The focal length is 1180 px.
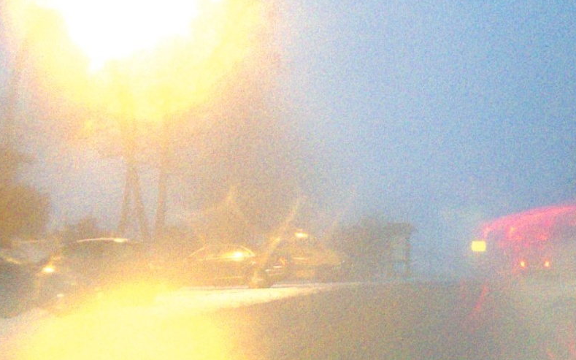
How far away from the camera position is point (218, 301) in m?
27.9

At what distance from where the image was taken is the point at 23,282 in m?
20.1

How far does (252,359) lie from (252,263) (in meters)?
24.5

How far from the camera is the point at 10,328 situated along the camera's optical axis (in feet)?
60.3

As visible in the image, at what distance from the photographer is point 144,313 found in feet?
73.0

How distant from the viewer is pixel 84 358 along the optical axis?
48.1ft

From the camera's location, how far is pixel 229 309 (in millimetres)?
25214

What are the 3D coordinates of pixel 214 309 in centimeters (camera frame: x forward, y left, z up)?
(2452, 151, -255)

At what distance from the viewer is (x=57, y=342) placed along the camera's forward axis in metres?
16.2

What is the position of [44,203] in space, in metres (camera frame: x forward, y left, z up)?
(46.63, 9.39, -0.88)

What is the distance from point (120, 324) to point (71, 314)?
118cm

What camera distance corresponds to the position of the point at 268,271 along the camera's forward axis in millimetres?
38561

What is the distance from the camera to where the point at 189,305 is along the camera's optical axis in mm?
25515

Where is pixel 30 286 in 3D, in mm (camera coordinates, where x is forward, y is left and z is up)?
(20131, 4290, -1712)
